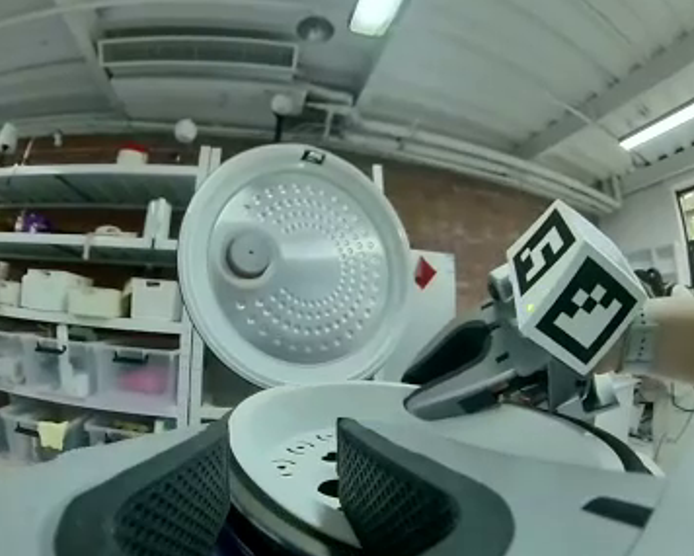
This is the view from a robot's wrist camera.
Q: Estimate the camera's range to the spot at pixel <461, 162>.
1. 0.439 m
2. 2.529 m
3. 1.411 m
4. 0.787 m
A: 2. 2.529 m
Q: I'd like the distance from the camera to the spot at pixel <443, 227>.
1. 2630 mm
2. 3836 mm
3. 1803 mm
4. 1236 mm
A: 1. 2630 mm
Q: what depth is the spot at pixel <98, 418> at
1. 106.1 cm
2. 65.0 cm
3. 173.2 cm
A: 1. 106.1 cm
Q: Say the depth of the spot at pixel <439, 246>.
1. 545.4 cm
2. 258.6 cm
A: 2. 258.6 cm
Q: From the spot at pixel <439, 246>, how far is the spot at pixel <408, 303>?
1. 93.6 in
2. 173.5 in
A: 1. 93.6 in
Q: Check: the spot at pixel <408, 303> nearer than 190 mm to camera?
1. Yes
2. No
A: 2. No
